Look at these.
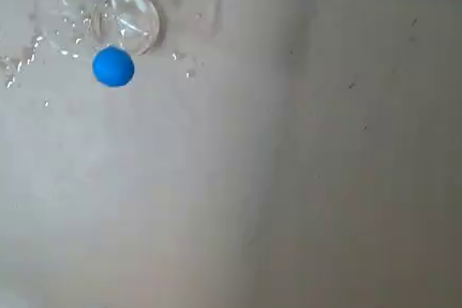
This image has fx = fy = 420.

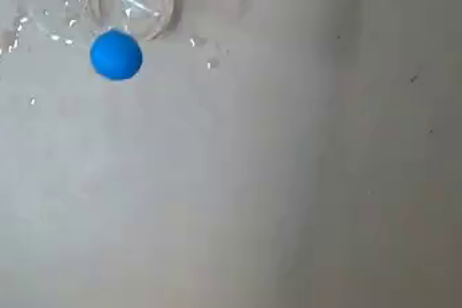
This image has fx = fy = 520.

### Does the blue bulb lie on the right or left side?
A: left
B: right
A: left

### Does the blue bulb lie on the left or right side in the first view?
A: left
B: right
A: left

